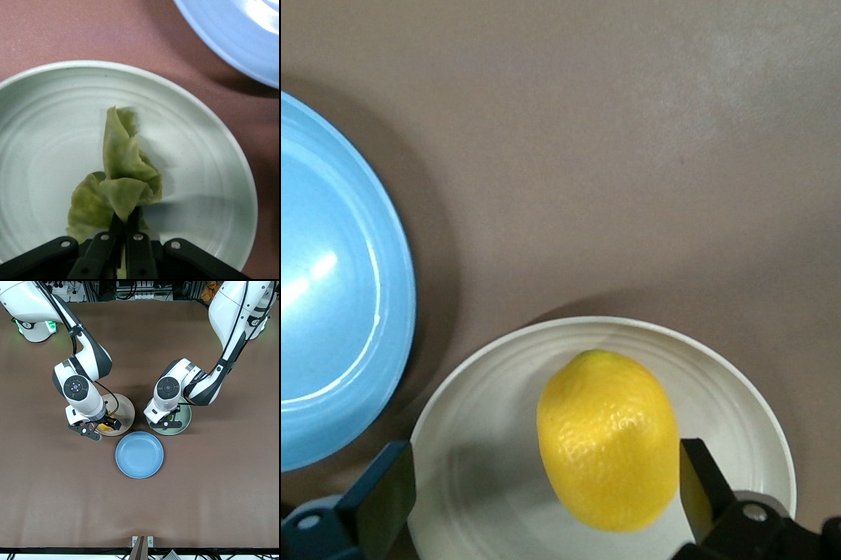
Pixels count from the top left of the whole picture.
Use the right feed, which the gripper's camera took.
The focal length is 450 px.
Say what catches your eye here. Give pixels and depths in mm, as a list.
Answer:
- beige-pink plate [739,433]: 225 mm
- lemon [609,438]: 188 mm

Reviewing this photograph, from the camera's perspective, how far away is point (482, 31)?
21.2cm

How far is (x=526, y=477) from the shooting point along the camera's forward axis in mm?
249

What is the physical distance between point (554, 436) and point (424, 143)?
153 millimetres

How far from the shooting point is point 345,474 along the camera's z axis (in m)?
0.27

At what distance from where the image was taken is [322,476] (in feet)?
0.88

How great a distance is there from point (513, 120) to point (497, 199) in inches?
1.51

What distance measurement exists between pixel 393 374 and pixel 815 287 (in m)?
0.21

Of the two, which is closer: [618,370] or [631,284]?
[618,370]

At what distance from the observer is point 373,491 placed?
0.395 ft

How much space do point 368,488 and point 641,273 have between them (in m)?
0.15

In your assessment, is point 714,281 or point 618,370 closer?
point 618,370

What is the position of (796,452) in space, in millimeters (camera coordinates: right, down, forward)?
(128, 93, 238)

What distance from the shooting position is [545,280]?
23.3 centimetres

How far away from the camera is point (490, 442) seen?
24.5 centimetres

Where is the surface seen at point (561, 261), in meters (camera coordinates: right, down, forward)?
(0.000, -0.009, 0.230)

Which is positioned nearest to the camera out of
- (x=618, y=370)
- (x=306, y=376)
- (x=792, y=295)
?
(x=618, y=370)

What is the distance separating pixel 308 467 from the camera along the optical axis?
0.27 m
